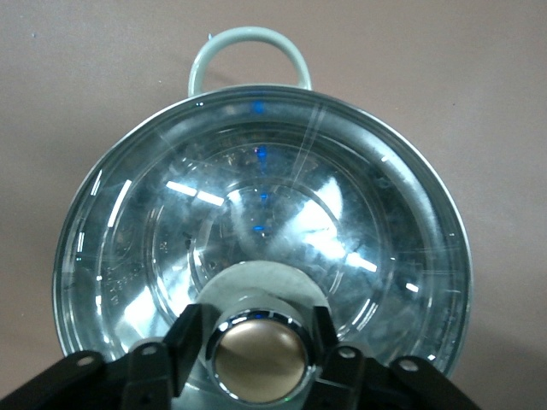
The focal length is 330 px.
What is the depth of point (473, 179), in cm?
32.4
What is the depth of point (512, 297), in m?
0.341
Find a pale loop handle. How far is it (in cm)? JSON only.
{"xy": [249, 51], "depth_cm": 30.2}
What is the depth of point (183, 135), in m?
0.190
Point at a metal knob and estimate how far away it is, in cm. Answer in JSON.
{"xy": [258, 363], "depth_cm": 13.6}
